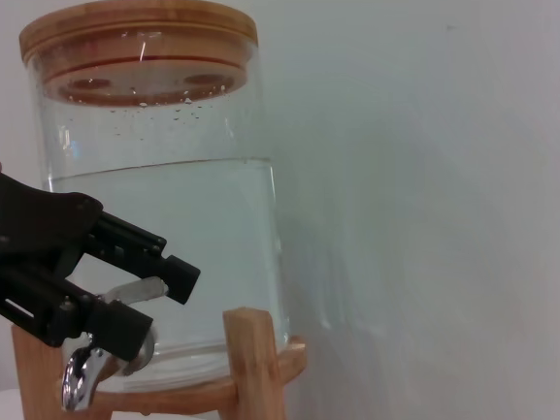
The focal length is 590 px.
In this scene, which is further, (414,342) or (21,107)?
(21,107)

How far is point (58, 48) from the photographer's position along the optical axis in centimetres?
34.6

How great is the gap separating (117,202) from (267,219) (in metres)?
0.094

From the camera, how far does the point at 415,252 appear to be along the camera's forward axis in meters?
0.443

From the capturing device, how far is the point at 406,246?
0.447 m

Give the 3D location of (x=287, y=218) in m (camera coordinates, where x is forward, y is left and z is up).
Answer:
(0.510, -0.007, -0.008)

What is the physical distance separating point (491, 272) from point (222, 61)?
0.233 m

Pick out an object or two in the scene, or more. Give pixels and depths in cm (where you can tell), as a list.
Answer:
- faucet [133,287]: 30.5 cm
- clear glass water jar [157,213]

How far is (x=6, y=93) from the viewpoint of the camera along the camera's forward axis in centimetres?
74.3

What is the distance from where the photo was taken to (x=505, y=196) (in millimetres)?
401

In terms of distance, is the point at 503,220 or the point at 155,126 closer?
the point at 155,126

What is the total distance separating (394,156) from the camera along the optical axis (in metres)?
0.445

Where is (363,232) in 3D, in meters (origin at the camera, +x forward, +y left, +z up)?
(0.468, -0.067, -0.018)

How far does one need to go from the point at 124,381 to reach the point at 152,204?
10.6 cm

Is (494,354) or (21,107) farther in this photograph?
(21,107)

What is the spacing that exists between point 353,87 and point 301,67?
0.053 meters

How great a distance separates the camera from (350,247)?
0.476m

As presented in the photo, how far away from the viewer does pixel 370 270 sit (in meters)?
0.468
